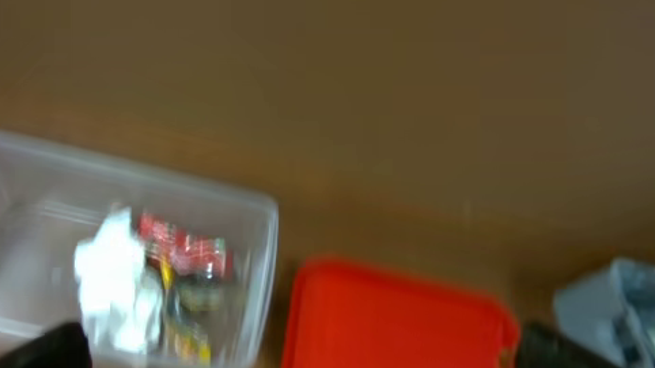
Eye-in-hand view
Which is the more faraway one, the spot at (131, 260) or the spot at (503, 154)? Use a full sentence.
Of the spot at (131, 260) and the spot at (503, 154), the one farther from the camera is the spot at (503, 154).

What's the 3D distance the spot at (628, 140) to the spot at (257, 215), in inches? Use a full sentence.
In the real scene, the spot at (628, 140) and the spot at (257, 215) are separated by 19.4 inches, point to point.

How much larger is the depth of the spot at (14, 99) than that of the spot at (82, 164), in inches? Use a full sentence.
Seen from the camera, the spot at (14, 99) lies further off than the spot at (82, 164) by about 5.1 inches.

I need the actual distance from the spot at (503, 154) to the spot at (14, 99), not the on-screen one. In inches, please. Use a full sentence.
Taking depth into account, the spot at (503, 154) and the spot at (14, 99) are 26.6 inches apart.

